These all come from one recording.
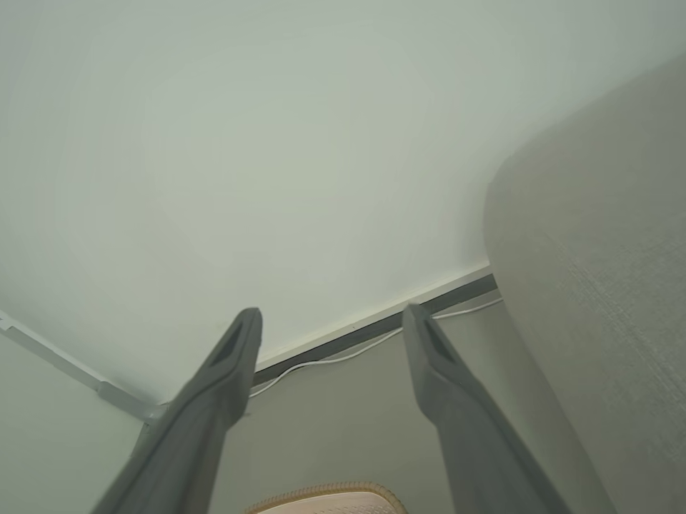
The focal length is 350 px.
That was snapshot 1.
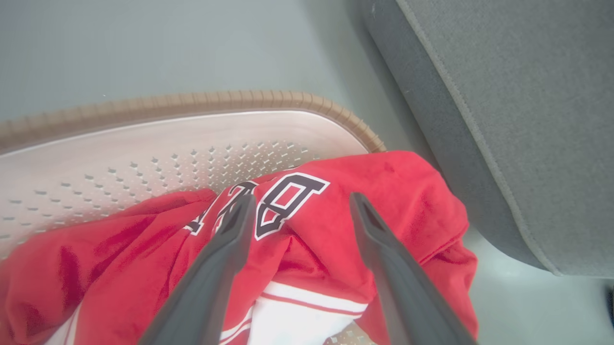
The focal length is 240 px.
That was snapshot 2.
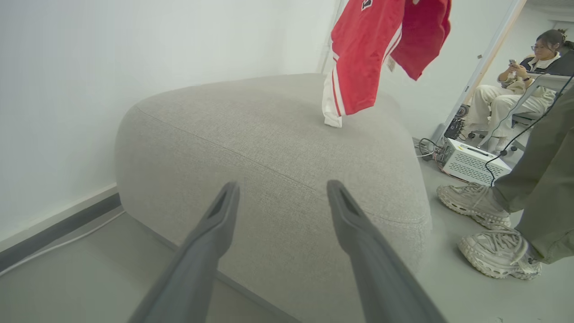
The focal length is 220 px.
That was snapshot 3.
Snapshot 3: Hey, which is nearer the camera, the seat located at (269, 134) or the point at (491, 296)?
Going with the seat located at (269, 134).
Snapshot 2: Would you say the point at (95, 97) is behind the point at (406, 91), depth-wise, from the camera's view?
No.
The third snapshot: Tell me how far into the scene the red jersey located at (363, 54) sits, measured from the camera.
It's about 29.6 centimetres away.
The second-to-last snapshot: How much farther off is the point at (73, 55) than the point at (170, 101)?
Depth difference is 12.5 centimetres.
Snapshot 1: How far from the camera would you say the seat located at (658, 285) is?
Roughly 22.3 centimetres.
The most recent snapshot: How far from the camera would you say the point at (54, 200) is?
It's roughly 44.9 centimetres from the lens.
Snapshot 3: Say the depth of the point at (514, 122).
150.7 centimetres, roughly.
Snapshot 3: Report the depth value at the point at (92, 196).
That's 52.0 centimetres.
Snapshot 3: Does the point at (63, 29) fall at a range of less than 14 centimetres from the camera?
No.
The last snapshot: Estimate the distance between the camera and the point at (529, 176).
Roughly 67.0 centimetres.
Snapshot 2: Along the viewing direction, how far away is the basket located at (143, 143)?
It's 15.1 centimetres away.
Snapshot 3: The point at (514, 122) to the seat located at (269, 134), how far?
I get 205.6 centimetres.
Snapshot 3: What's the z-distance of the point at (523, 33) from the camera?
I'd say 220.3 centimetres.
